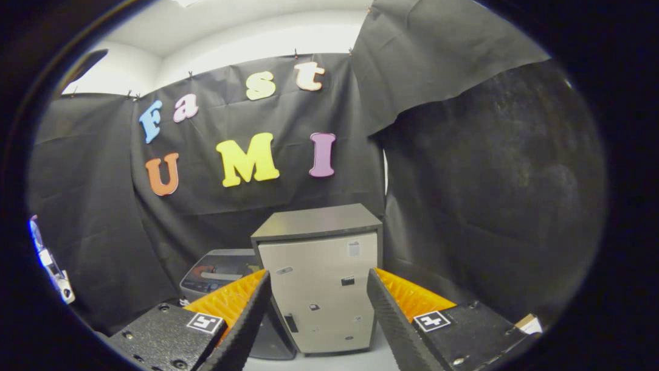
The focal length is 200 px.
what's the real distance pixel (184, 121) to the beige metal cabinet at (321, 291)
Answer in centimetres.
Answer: approximately 118.1 cm
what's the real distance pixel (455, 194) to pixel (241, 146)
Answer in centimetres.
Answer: approximately 98.5 cm
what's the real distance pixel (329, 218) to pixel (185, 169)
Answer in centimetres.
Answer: approximately 86.7 cm
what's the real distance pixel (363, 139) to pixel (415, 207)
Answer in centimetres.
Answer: approximately 46.4 cm
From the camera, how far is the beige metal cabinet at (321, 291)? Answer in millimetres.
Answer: approximately 475 mm
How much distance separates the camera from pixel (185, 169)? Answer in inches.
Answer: approximately 34.2 in
